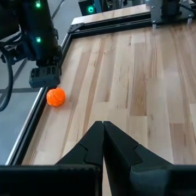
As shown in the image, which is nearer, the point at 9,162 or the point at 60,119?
the point at 9,162

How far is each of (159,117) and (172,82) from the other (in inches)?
4.22

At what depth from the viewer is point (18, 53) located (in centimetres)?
30.2

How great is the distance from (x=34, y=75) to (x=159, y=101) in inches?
11.07

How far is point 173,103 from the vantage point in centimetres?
40.2

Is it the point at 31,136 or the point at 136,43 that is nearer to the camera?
the point at 31,136

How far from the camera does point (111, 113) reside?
426mm

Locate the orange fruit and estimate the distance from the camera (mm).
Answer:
(56, 97), 463 mm

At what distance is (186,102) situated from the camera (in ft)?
1.30

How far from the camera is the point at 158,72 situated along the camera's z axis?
473 mm

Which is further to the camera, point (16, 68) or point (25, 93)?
point (16, 68)

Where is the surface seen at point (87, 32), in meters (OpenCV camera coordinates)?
(-0.042, -0.252, 0.678)

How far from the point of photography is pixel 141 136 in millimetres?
370

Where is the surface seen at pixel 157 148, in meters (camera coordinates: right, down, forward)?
(0.114, 0.099, 0.347)

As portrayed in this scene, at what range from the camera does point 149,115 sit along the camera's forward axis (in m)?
0.40

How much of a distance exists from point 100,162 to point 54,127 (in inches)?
15.65

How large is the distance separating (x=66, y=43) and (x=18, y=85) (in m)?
1.56

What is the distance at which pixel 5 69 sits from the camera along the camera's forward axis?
7.653ft
